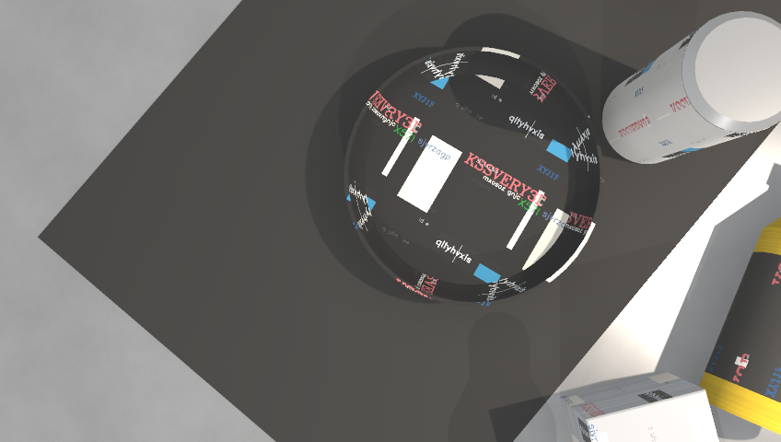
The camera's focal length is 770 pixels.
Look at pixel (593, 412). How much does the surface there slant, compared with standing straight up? Approximately 0°.
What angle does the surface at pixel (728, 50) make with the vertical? Approximately 90°.
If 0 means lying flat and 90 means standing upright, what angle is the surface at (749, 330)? Approximately 61°.
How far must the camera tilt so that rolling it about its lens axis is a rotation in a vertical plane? Approximately 88°.
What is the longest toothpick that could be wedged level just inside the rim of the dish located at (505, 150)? Approximately 6 inches.
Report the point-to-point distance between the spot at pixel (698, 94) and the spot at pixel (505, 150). Approximately 6 inches.
